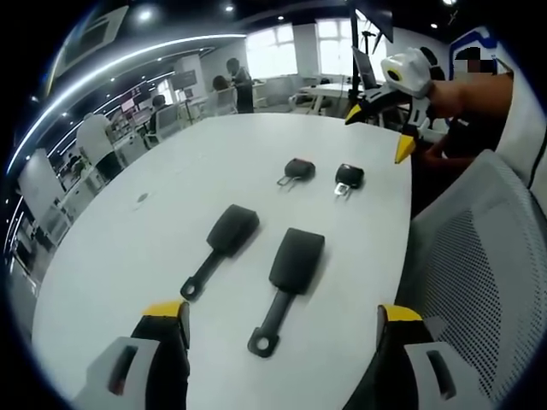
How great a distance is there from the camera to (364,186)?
0.318 meters

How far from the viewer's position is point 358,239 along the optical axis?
0.242 meters

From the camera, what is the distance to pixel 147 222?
0.321 m

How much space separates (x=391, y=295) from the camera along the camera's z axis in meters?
0.178

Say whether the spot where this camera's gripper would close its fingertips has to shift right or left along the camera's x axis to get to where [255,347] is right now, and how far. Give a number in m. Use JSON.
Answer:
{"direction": "left", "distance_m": 0.032}

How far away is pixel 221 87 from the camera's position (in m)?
1.920

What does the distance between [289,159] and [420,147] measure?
28.6cm

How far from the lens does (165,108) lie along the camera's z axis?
1.489 meters

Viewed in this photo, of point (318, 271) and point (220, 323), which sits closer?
point (220, 323)

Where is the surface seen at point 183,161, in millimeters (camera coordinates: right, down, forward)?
(-310, -174, 494)

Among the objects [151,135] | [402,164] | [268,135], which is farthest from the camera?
[151,135]

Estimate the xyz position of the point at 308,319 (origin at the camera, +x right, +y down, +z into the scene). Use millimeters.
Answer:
(31, 115, 177)

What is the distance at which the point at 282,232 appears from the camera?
266mm

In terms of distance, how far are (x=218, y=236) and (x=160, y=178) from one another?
1.210ft

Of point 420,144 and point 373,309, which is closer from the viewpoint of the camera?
point 373,309

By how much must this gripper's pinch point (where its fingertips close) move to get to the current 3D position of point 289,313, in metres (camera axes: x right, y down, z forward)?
(0.006, 0.051, 0.070)

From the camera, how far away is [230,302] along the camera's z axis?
19.9 centimetres

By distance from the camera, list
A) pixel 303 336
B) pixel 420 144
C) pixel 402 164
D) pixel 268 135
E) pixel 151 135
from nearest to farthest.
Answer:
pixel 303 336, pixel 420 144, pixel 402 164, pixel 268 135, pixel 151 135

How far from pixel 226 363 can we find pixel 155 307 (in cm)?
13.2

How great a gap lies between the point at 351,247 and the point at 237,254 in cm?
16.1

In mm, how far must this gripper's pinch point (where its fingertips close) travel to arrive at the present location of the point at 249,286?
110

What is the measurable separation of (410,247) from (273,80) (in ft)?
9.069

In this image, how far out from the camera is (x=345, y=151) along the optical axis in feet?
1.376

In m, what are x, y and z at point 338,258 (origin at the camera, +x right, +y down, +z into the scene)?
(0.075, 0.055, 0.227)

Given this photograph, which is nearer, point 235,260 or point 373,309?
point 373,309

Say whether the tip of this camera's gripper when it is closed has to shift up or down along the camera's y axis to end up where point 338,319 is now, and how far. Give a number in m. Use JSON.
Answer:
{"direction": "down", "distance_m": 0.056}

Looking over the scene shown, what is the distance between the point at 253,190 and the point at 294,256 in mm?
182
